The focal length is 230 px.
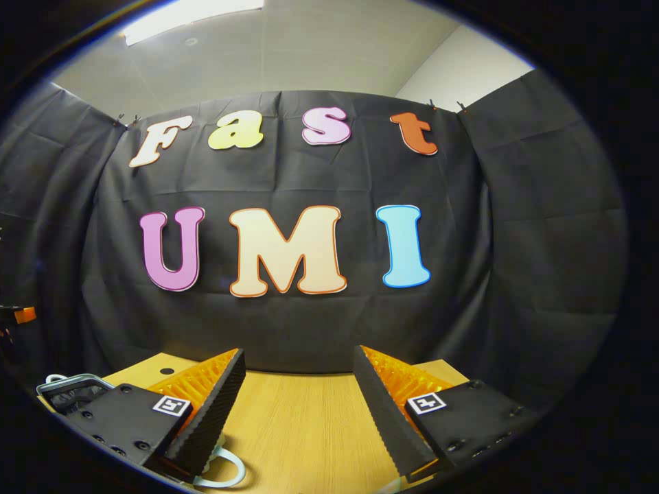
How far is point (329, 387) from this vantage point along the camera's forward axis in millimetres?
541

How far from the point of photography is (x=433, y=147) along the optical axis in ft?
2.540

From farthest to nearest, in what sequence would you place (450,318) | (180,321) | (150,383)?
(450,318), (180,321), (150,383)

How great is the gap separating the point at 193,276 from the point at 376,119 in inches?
38.40

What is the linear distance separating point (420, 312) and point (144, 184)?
1150 mm

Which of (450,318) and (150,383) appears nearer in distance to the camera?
(150,383)

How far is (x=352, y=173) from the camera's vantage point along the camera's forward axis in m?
0.722

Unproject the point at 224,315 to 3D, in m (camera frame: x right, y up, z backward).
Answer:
(-0.327, -0.246, -0.603)

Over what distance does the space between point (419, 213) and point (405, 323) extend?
42.5 cm

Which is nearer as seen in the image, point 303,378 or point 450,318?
point 303,378

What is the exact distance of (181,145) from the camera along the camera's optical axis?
0.639 m

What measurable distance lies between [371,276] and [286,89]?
1022 mm

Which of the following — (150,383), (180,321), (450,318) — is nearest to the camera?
(150,383)

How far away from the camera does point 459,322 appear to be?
713 mm

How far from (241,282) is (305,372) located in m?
0.404

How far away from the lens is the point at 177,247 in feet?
1.945

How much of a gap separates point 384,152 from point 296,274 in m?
0.598

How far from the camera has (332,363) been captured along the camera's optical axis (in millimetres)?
626

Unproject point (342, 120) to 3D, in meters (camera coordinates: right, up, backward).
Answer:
(0.072, 0.583, -0.757)

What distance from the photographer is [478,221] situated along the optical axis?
749 millimetres

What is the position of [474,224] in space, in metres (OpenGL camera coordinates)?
(0.590, 0.107, -0.743)

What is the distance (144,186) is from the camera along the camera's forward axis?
0.589 meters

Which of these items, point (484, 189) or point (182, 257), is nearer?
point (182, 257)
